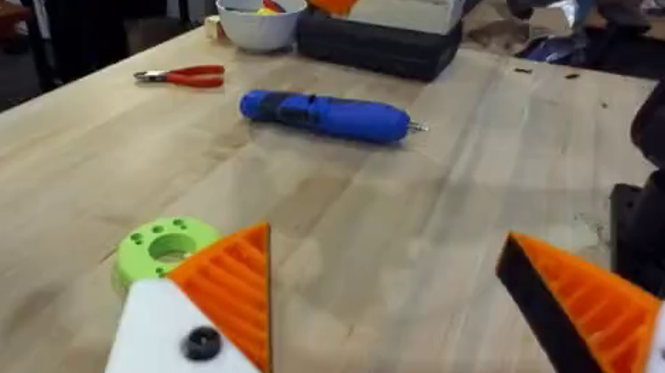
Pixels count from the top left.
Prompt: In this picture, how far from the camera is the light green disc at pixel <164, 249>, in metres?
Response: The depth is 0.44m.

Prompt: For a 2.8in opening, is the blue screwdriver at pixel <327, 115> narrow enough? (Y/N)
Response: Y

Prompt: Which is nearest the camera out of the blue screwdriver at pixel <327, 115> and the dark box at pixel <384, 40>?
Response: Going with the blue screwdriver.

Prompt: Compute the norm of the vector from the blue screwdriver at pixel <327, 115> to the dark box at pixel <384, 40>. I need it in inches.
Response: Around 10in, point to point.

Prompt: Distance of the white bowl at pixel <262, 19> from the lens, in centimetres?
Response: I'd say 80cm.

